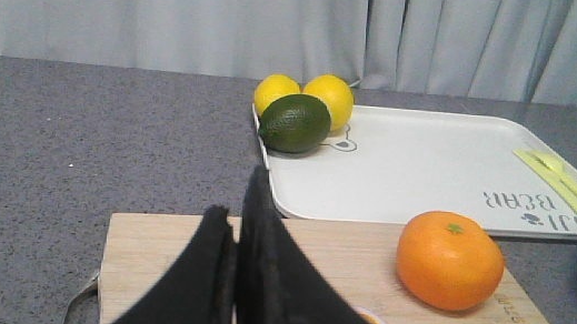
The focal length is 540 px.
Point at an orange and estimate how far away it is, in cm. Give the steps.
Pixel: (449, 261)
Edge pixels: (427, 302), (469, 219)
Size in pixels = √((469 - 427)² + (302 - 219)²) = 93 px
True size ≈ 7.0 cm
Depth = focal length × true size / size in pixels = 540 × 7.0 / 93 = 40.6 cm
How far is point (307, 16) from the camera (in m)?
0.786
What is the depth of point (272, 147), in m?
0.603
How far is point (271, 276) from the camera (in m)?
0.087
